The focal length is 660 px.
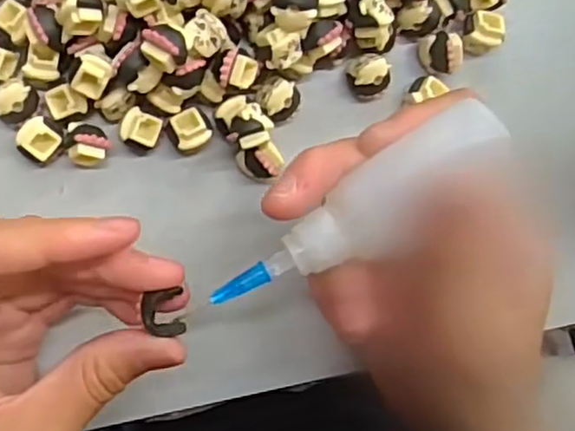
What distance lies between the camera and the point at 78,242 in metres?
0.173

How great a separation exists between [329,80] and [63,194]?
0.114 m

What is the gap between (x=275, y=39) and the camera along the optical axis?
22.8 centimetres

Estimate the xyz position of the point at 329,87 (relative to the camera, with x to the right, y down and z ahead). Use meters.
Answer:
(0.016, -0.053, 0.266)

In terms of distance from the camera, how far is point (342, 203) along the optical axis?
185 millimetres

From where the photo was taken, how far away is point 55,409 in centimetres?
19.1

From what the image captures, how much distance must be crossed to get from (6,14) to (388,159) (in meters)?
0.146

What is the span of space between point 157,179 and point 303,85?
70 millimetres

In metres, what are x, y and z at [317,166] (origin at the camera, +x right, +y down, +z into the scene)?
(0.008, -0.014, 0.182)

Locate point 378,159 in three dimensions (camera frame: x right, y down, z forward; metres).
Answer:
(0.024, -0.016, 0.184)

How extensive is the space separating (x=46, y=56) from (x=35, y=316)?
0.092 m

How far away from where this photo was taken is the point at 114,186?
244mm

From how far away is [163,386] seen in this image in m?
0.256

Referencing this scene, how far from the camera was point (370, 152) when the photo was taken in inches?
7.35

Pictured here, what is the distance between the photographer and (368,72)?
253 mm

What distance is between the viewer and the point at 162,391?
256mm
